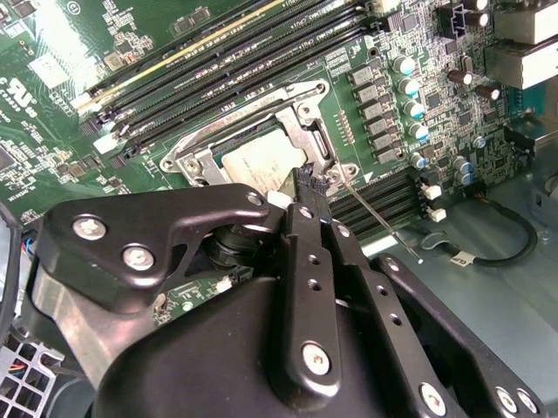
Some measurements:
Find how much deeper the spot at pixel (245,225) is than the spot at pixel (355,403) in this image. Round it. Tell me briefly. 4 centimetres more distance.
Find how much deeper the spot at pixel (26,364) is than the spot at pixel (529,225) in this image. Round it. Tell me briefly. 3 centimetres more distance.
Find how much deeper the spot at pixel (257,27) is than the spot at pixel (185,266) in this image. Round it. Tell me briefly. 6 centimetres more distance.
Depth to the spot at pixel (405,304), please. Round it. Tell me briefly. That's 11 centimetres.
